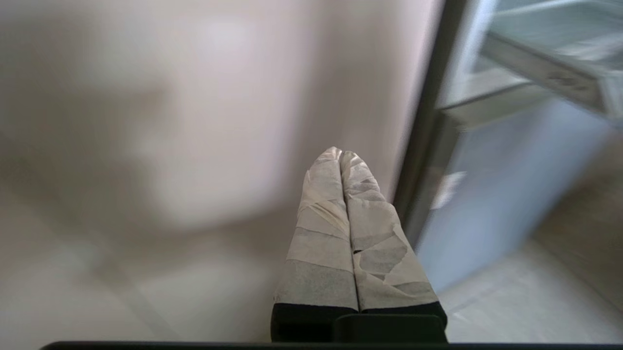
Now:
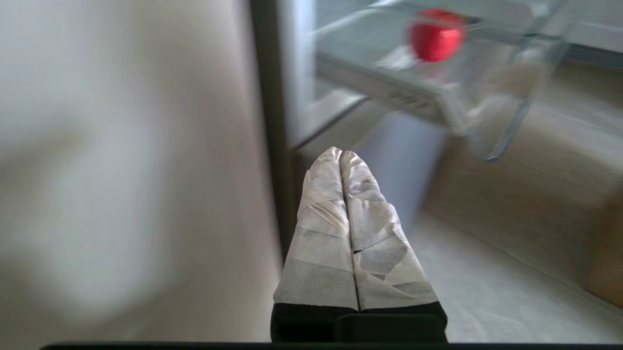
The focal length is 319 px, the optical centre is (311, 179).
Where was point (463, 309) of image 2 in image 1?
[462, 290]
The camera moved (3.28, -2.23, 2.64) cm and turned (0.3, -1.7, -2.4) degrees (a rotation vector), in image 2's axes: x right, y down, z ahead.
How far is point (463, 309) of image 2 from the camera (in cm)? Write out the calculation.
Same point in image 1: (462, 290)
Lens distortion: small
Corrected for the turn = (462, 290) rotated by (-0.3, 1.7, 2.4) degrees = (469, 300)
Parallax in y = 300 - 309 = -9 px, too small to triangulate
Estimated depth ≈ 110.2 cm
